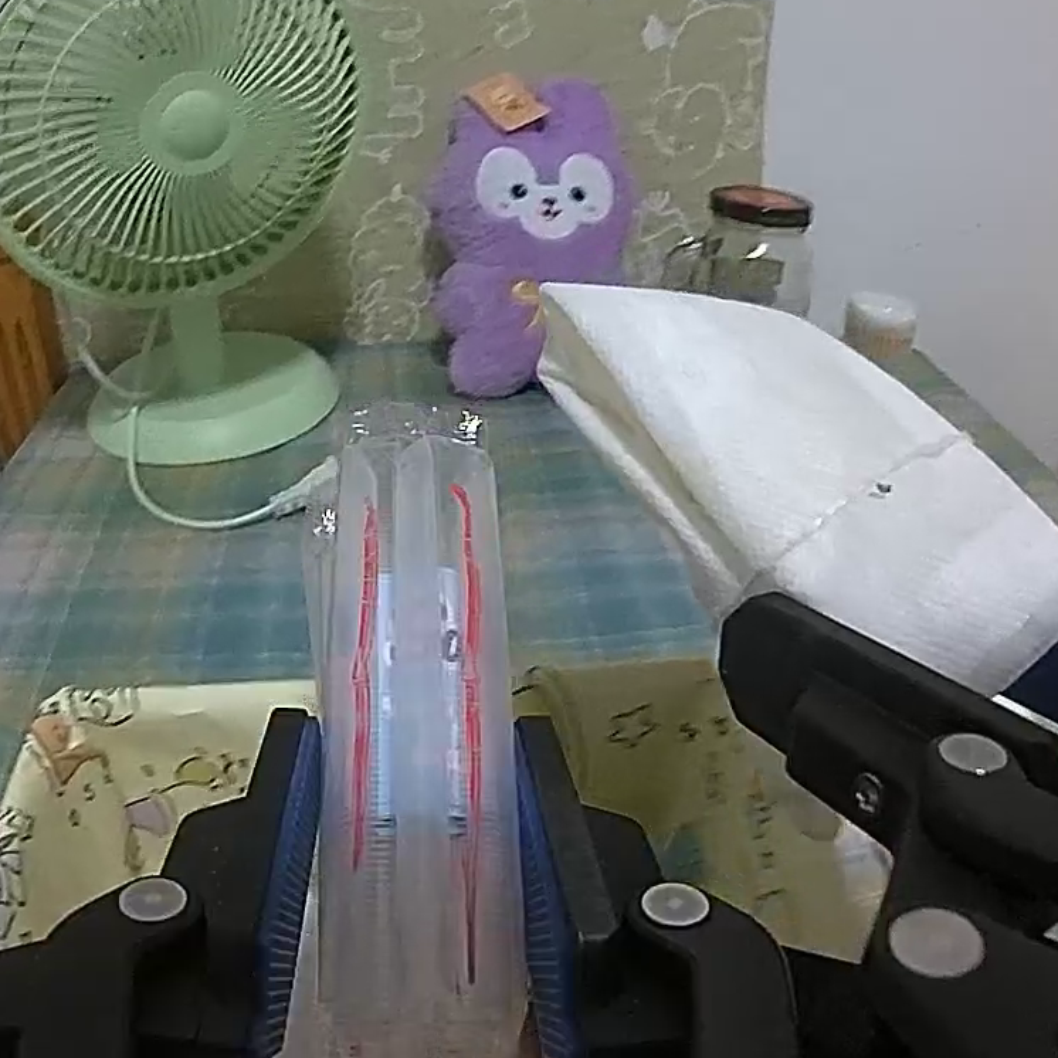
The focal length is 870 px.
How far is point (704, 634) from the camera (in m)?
0.38
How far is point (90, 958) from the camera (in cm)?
6.9
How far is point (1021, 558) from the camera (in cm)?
9.4
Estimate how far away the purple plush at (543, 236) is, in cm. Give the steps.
Real size ≈ 12.5 cm
Endpoints: (445, 242), (628, 232)
Size in pixels = √((628 − 445)² + (242 − 232)²) = 183 px
Depth = focal length × real size / size in pixels = 870 × 12.5 / 183 = 59.4 cm
